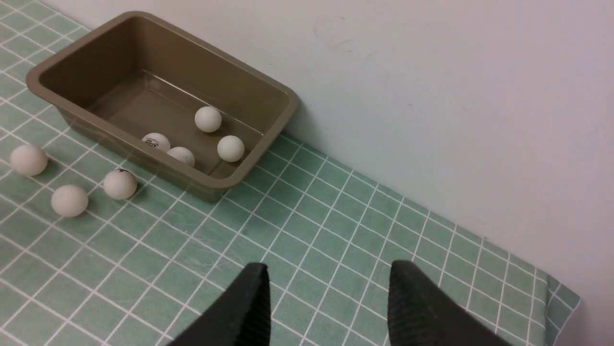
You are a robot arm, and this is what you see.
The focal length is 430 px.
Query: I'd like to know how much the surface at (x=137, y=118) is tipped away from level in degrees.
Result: 1 degree
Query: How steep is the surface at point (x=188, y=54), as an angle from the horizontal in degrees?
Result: 84 degrees
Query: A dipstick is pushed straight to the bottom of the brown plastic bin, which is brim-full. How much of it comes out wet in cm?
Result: 9.3 cm
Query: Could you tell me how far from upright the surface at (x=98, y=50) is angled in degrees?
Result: 10 degrees
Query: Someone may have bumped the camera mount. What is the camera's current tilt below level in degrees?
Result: 49 degrees
